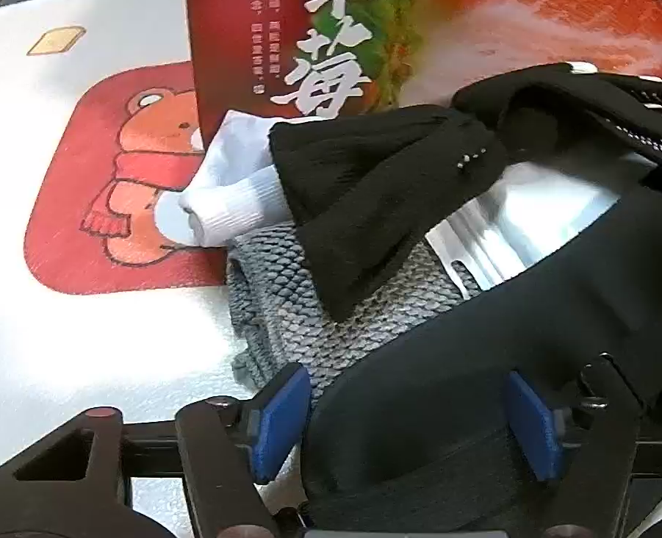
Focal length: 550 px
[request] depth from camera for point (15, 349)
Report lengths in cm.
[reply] Estimated at 19 cm.
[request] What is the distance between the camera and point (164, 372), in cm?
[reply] Roughly 18 cm from the viewpoint.
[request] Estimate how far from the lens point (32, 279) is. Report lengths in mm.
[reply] It's roughly 207 mm from the lens.
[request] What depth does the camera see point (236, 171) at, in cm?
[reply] It's roughly 21 cm from the lens.
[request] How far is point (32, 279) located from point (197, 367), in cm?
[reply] About 9 cm, straight-line.
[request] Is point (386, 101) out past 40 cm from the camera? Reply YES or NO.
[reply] NO
